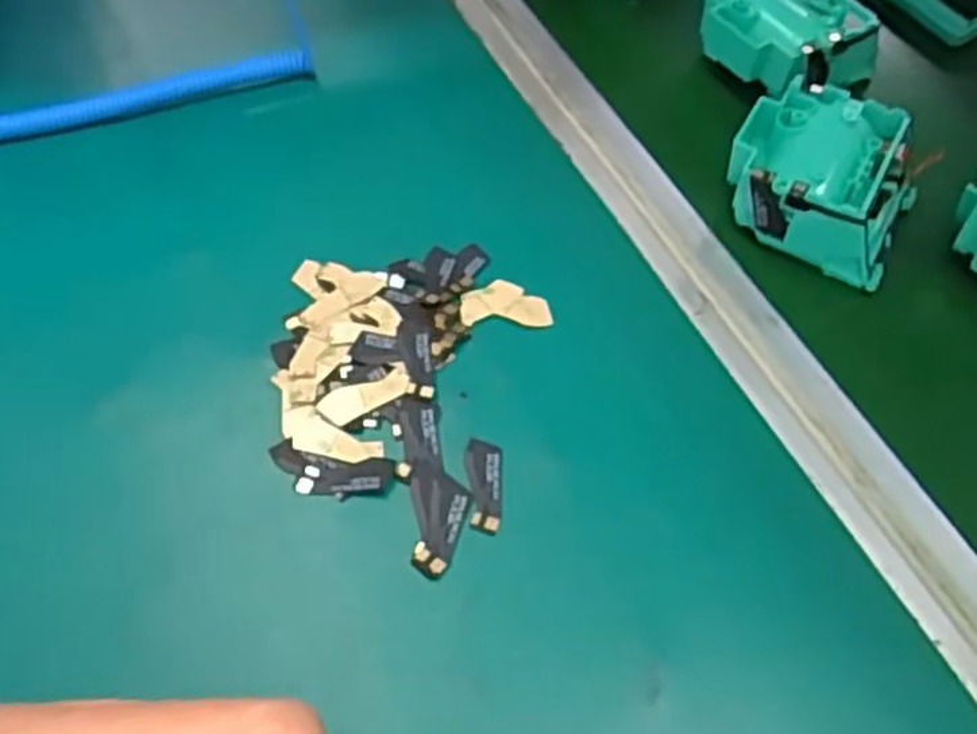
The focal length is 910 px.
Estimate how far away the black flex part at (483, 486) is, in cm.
33.6
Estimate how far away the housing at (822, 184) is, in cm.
40.8
